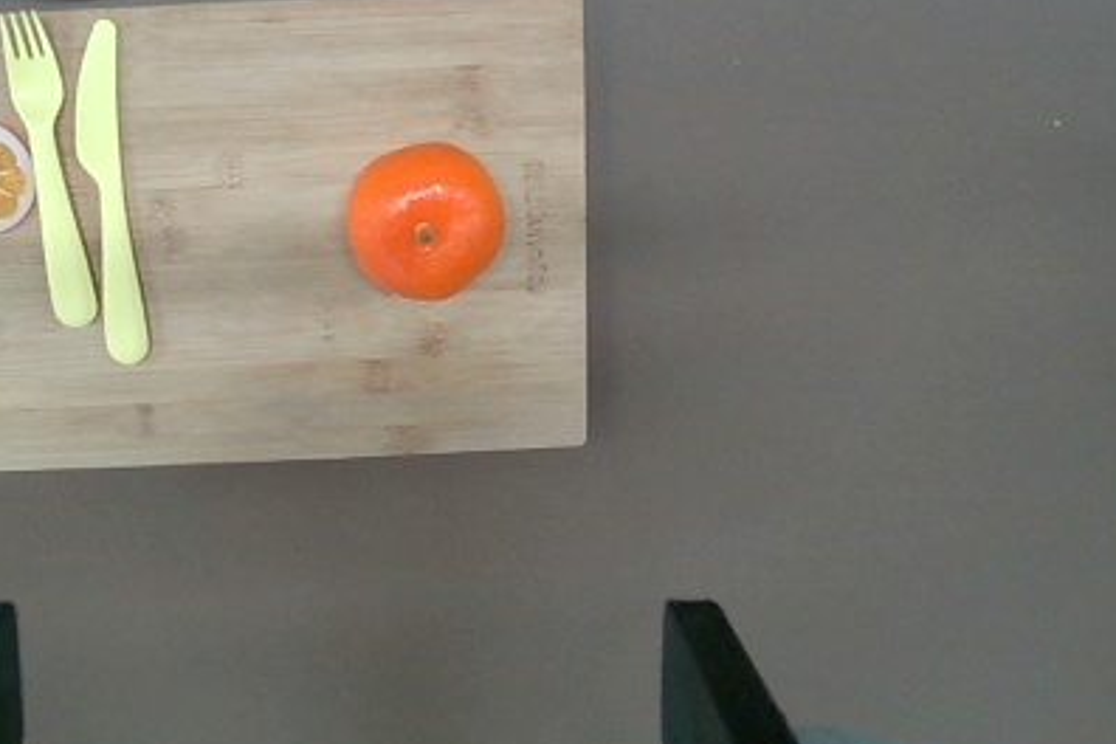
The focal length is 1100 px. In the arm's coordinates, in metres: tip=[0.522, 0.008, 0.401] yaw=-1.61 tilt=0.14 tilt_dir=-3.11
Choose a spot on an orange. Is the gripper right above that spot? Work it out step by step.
Orange: at (424, 207)
Where the gripper would land: (381, 174)
Offset right in the image ≈ 0.019 m
Offset up in the image ≈ -0.012 m
Image right, in the arm's axes = (cos(yaw), sin(yaw)) = (cos(-1.61), sin(-1.61)) = (-0.039, -0.999)
Image up, in the arm's axes = (-sin(yaw), cos(yaw)) = (0.999, -0.039)
Move = offset right * image right + offset up * image up = 0.019 * (-0.039, -0.999) + (-0.012) * (0.999, -0.039) = (-0.013, -0.019) m
Target = tip + move = (0.522, 0.008) + (-0.013, -0.019) = (0.509, -0.011) m
Length of the move = sqrt((-0.013)^2 + (-0.019)^2) = 0.023 m
Lined up (within 0.02 m)? 0.023 >= 0.02, so no
